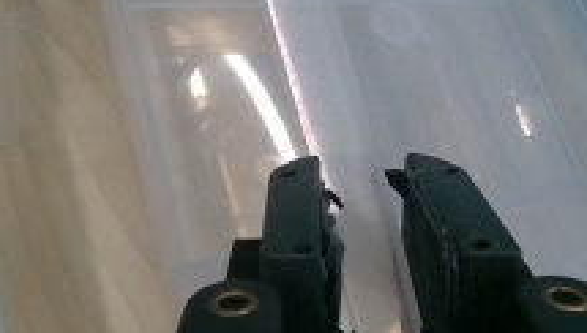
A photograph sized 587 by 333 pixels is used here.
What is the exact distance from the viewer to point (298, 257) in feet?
0.256

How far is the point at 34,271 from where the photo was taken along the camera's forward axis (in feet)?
0.807

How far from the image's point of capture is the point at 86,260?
255mm

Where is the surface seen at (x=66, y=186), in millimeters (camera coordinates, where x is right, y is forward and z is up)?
(-99, 265, -9)

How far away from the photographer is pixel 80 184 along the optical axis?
0.878ft

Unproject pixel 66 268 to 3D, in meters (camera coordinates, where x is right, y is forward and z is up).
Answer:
(-0.094, 0.251, -0.043)

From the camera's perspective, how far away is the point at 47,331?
239mm

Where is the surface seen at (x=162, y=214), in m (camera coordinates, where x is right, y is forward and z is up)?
(-0.059, 0.273, -0.022)

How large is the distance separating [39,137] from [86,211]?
4.0 cm

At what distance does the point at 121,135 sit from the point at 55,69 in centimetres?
4.4

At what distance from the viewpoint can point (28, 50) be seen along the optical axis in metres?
0.284

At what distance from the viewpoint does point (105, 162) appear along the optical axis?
10.84 inches

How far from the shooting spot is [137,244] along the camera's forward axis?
266mm

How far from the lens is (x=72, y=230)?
0.847 feet
